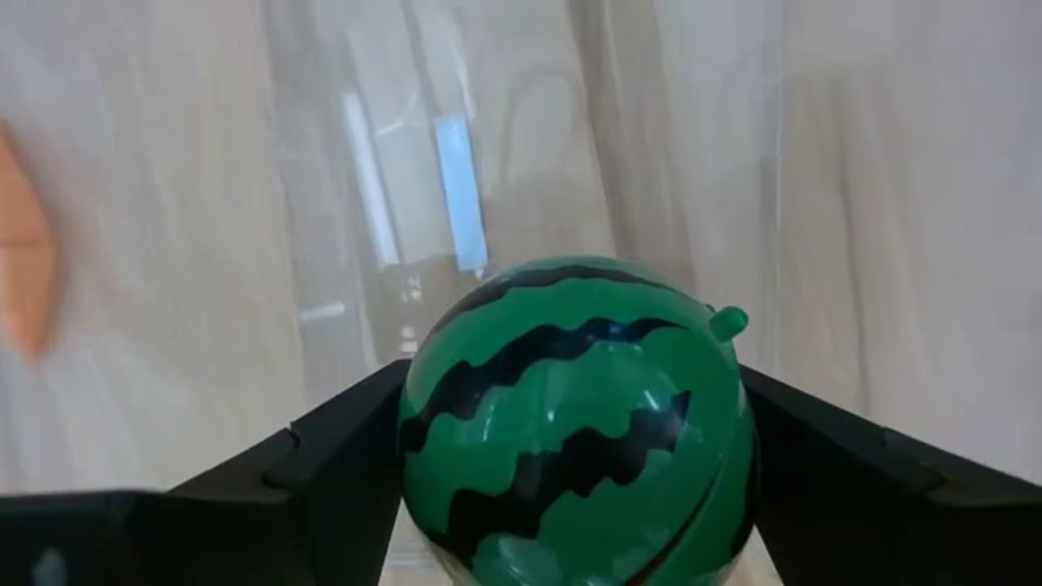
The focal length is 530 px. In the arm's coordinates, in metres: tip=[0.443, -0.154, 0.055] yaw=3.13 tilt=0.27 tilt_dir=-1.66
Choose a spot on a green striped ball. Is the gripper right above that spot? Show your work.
Green striped ball: at (580, 425)
Going straight down, the gripper lands at: (573, 389)
Error right in the image ≈ -0.004 m
Error up in the image ≈ 0.006 m, ignoring height (the point only appears below the landing spot because of the viewpoint)
Image right, in the arm's axes = (cos(yaw), sin(yaw)) = (cos(3.13), sin(3.13)) = (-1.000, 0.012)
Image up, in the arm's axes = (-sin(yaw), cos(yaw)) = (-0.012, -1.000)
Move = error right * image right + error up * image up = -0.004 * (-1.000, 0.012) + 0.006 * (-0.012, -1.000) = (0.004, -0.006) m
Target = tip + move = (0.443, -0.154) + (0.004, -0.006) = (0.447, -0.160) m
Distance to move = sqrt(0.004^2 + (-0.006)^2) = 0.007 m
Lined up (within 0.02 m)? 0.007 < 0.02, so yes
